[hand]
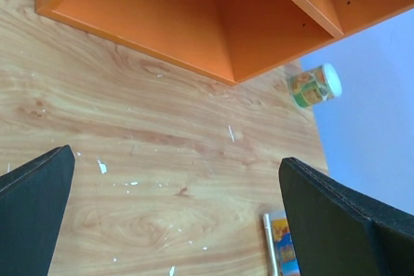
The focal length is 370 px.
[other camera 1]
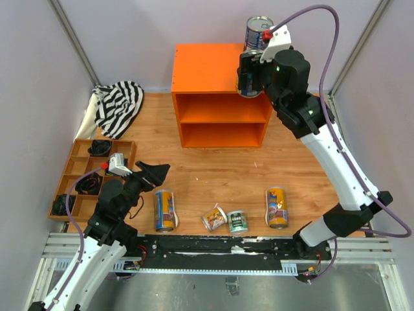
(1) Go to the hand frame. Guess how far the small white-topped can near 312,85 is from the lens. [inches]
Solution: 29.9 inches
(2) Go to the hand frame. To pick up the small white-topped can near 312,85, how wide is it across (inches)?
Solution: 4.0 inches
